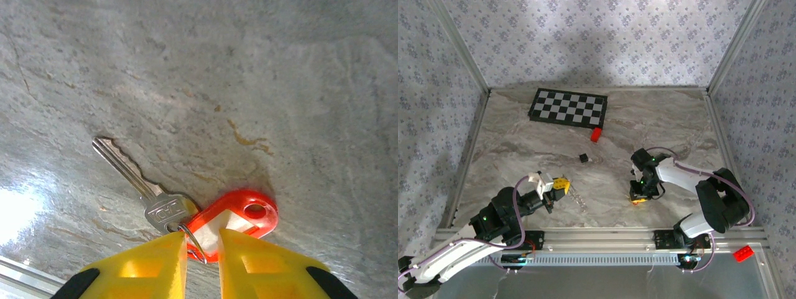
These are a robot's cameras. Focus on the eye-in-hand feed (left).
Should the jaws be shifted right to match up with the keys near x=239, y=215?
Yes

